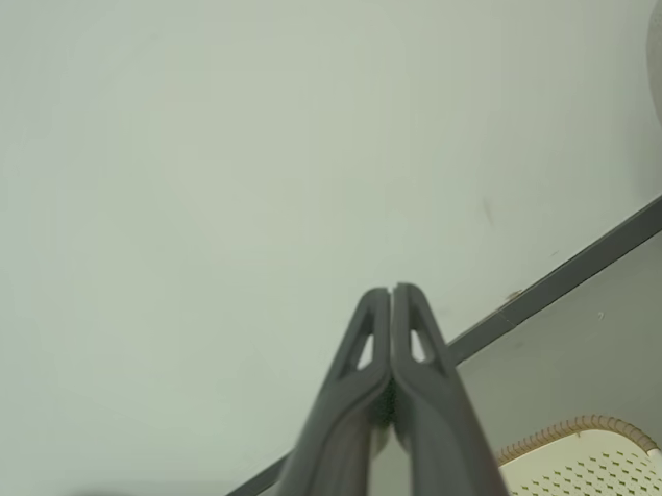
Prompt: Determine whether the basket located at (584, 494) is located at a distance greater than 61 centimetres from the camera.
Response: no

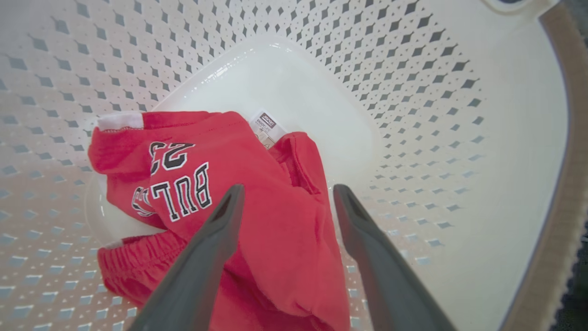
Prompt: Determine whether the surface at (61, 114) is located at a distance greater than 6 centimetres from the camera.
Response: yes

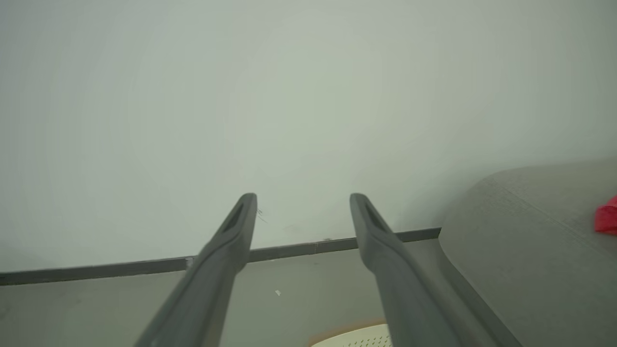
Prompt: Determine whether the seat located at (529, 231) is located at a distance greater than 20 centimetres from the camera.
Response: yes

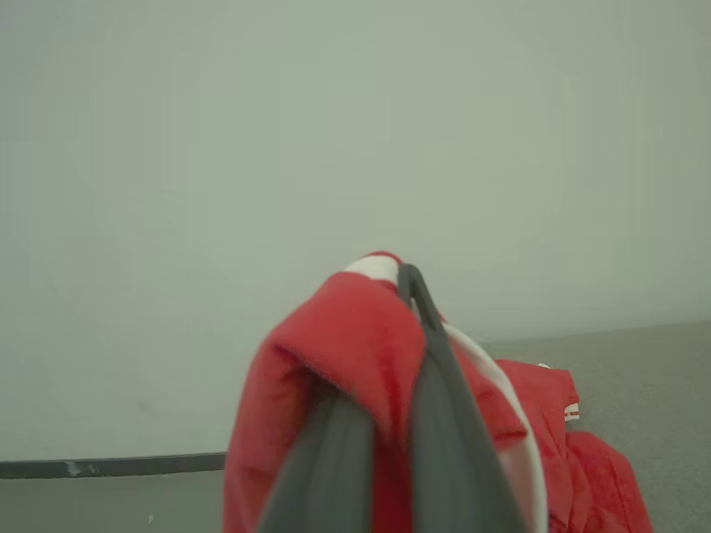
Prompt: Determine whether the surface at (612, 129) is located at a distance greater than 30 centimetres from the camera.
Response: yes

